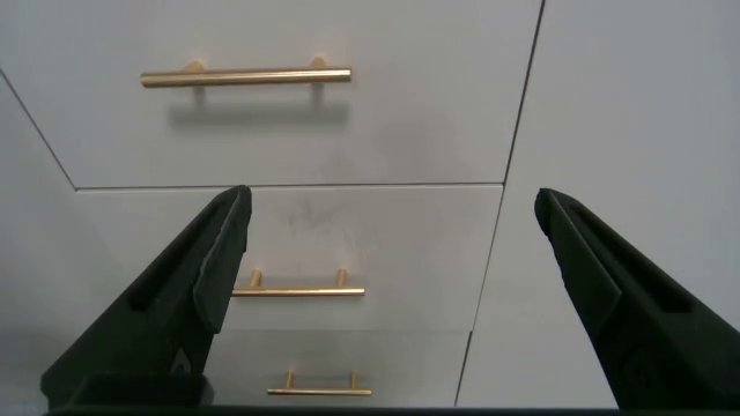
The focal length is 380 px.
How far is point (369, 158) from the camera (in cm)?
34.4
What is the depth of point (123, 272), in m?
0.44
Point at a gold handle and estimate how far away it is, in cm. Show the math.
Position in the image: (317, 74)
Edges: (140, 75), (350, 69)
Size in pixels = √((350 - 140)² + (75 - 69)²) = 210 px
Real size ≈ 15.1 cm
Distance = focal length × real size / size in pixels = 380 × 15.1 / 210 = 27.3 cm
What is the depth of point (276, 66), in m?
0.29
